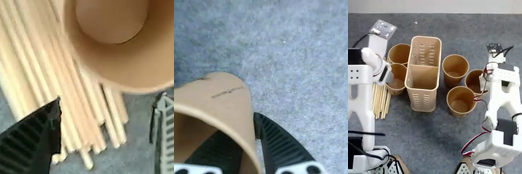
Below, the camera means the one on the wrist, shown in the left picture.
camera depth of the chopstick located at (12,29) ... 25 cm
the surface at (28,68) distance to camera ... 26 cm
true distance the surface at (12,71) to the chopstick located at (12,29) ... 3 cm
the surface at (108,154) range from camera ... 27 cm
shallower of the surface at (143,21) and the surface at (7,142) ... The surface at (7,142)
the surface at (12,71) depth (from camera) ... 26 cm
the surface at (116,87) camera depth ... 16 cm
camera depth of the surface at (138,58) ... 20 cm
